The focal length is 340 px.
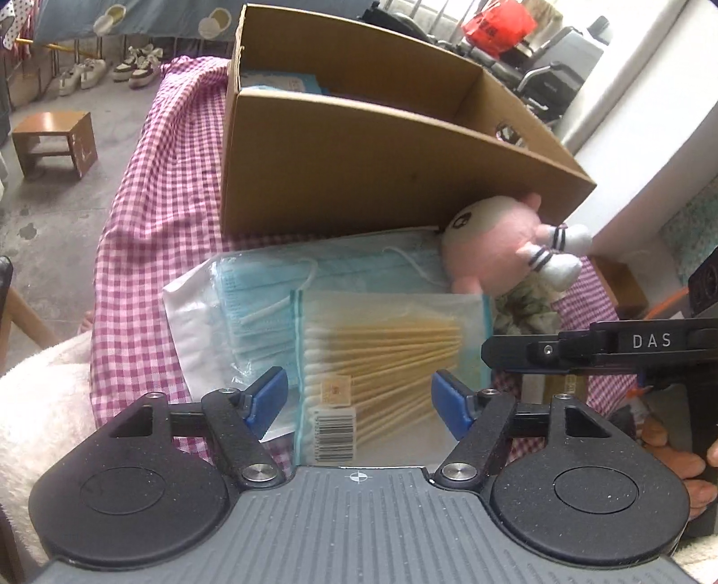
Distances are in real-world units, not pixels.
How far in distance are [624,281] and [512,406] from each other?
1.389 metres

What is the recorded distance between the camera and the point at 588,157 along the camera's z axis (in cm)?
87.3

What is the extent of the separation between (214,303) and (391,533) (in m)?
0.181

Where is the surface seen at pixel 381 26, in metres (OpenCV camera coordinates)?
(0.078, -1.025, 0.977)

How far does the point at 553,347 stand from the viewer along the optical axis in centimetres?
13.4

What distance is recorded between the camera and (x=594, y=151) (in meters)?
0.848

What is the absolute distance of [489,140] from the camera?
213mm

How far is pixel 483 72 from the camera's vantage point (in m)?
0.412

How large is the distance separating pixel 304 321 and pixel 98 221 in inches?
32.83

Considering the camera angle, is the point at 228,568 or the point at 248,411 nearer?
the point at 228,568

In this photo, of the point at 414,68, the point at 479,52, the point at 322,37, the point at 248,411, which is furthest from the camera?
the point at 479,52

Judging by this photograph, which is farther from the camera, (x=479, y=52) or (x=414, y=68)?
(x=479, y=52)

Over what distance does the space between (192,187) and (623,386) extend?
0.513m

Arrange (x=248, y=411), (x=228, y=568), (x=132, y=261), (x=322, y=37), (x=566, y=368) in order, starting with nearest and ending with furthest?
(x=228, y=568) < (x=248, y=411) < (x=566, y=368) < (x=132, y=261) < (x=322, y=37)

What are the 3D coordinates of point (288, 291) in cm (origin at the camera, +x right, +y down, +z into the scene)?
(-4.4, -0.3, 20.4)

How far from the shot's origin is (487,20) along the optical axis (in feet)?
3.170

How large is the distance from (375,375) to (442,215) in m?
0.162

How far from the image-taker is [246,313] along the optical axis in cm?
19.1

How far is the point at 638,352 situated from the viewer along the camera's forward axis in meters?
0.105

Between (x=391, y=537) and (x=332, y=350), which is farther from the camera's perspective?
(x=332, y=350)

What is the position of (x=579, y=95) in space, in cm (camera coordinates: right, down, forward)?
(81.2, -74.8, 88.7)

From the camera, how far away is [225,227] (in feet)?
0.727

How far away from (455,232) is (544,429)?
0.186 meters
